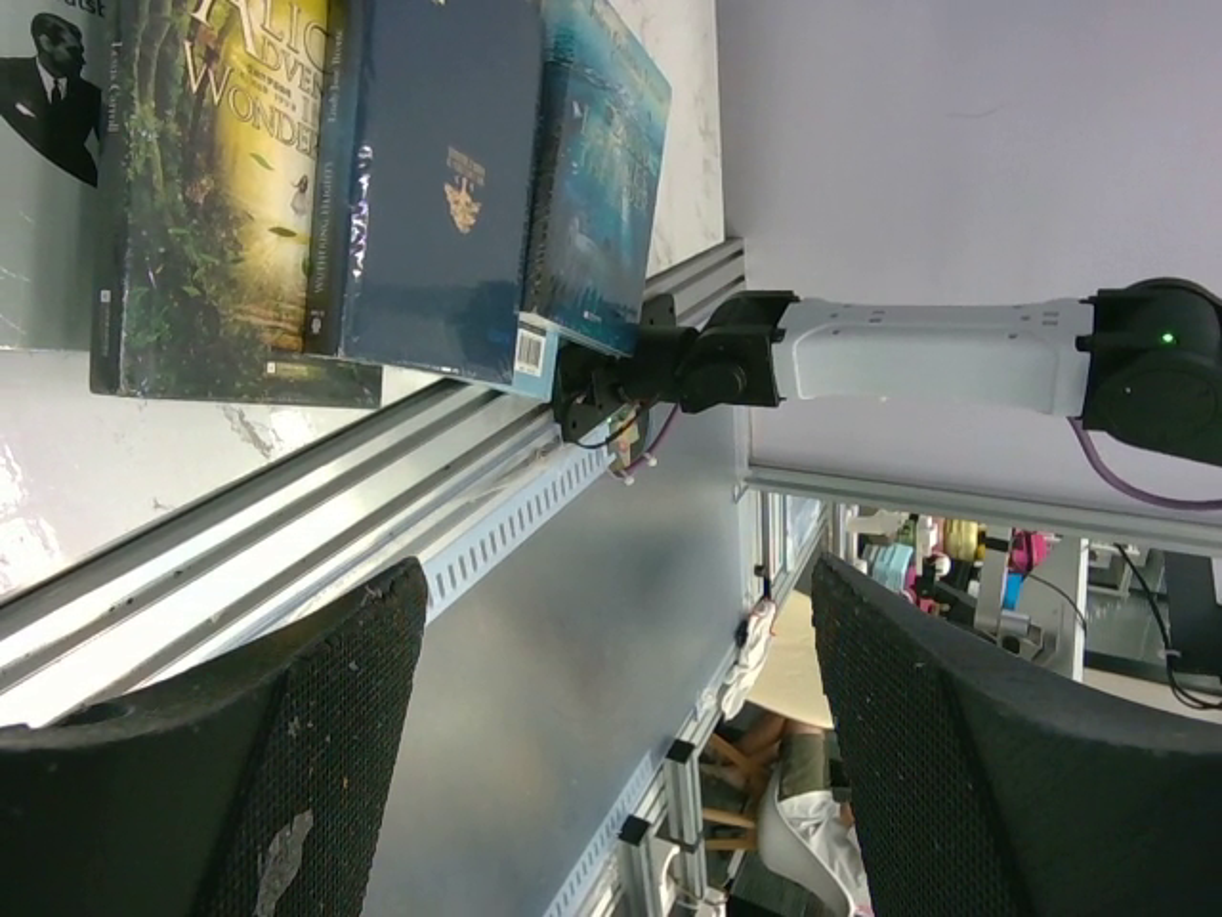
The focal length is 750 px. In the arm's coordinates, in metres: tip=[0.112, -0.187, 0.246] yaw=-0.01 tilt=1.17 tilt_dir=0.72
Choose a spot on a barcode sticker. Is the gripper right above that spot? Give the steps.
Barcode sticker: pixel (531, 344)
Where the gripper would land: (29, 445)
Gap right in the picture ≈ 0.288 m
Gap up in the picture ≈ 0.020 m
Picture right, in the arm's axes = (cos(yaw), sin(yaw)) = (cos(-0.01), sin(-0.01)) = (1.000, -0.010)
Picture up, in the arm's axes = (-sin(yaw), cos(yaw)) = (0.010, 1.000)
Move = gap right × picture right + gap up × picture up = 0.288 × (1.000, -0.010) + 0.020 × (0.010, 1.000) = (0.288, 0.017) m
Target = tip + move = (0.112, -0.187) + (0.288, 0.017) = (0.400, -0.170) m
Distance to move = √(0.288² + 0.017²) = 0.289 m
Lined up (within 0.02 m)? 0.289 ≥ 0.02, so no
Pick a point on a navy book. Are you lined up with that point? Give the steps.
Navy book: pixel (430, 104)
Where the gripper would land: (29, 445)
Gap right in the picture ≈ 0.162 m
Gap up in the picture ≈ 0.141 m
Picture right, in the arm's axes = (cos(yaw), sin(yaw)) = (cos(-0.01), sin(-0.01)) = (1.000, -0.010)
Picture up, in the arm's axes = (-sin(yaw), cos(yaw)) = (0.010, 1.000)
Move = gap right × picture right + gap up × picture up = 0.162 × (1.000, -0.010) + 0.141 × (0.010, 1.000) = (0.163, 0.139) m
Target = tip + move = (0.112, -0.187) + (0.163, 0.139) = (0.275, -0.048) m
Distance to move = √(0.163² + 0.139²) = 0.214 m
Lined up (within 0.02 m)? 0.214 ≥ 0.02, so no
